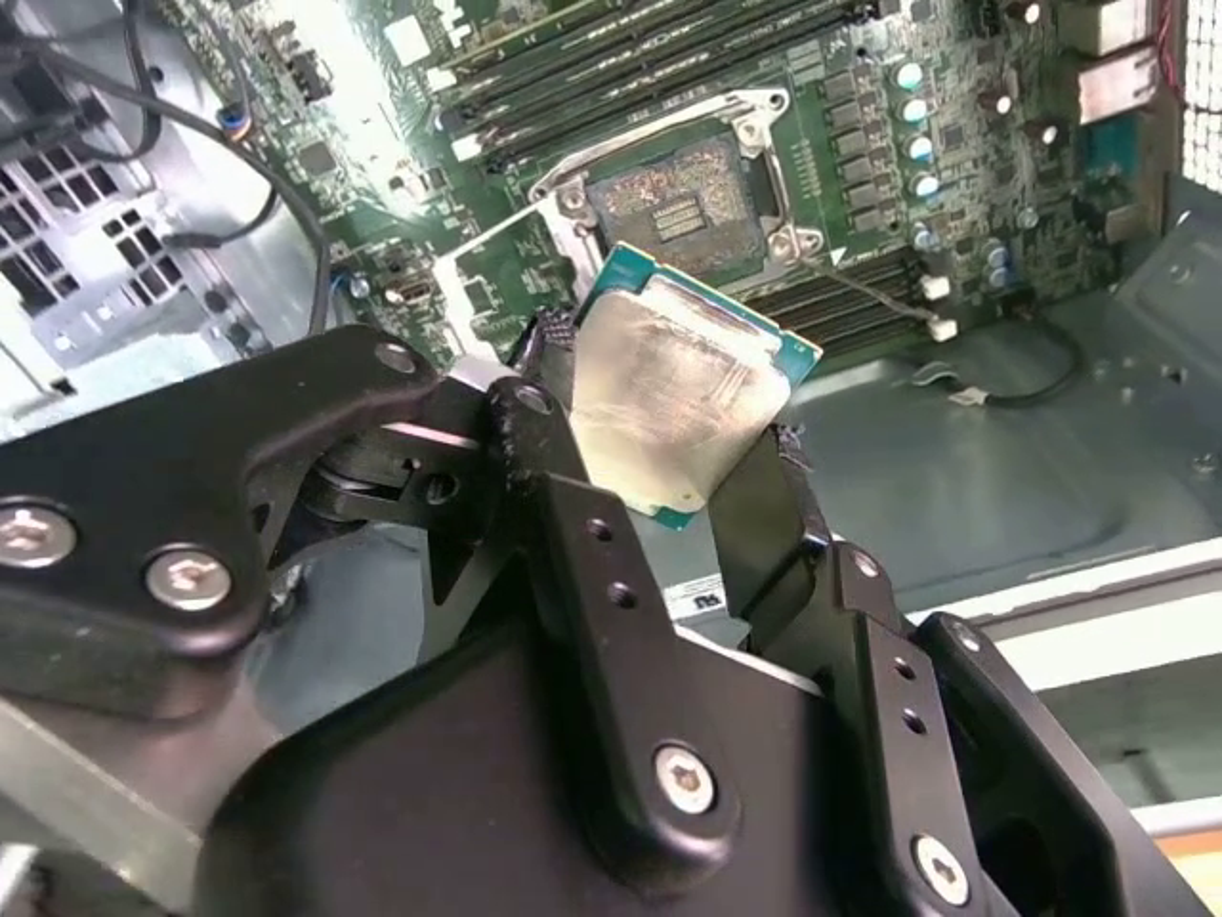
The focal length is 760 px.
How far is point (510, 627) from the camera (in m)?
0.08
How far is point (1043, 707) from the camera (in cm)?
10.2
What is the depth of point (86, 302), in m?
0.27
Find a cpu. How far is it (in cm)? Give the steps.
Position in the image: (678, 383)
Edges: (573, 343), (752, 442)
Apparent span = √((752 - 573)² + (442 - 343)²) = 205 px
Actual span ≈ 4.1 cm
Distance from the camera = focal length × actual span / apparent span = 760 × 4.1 / 205 = 15.2 cm
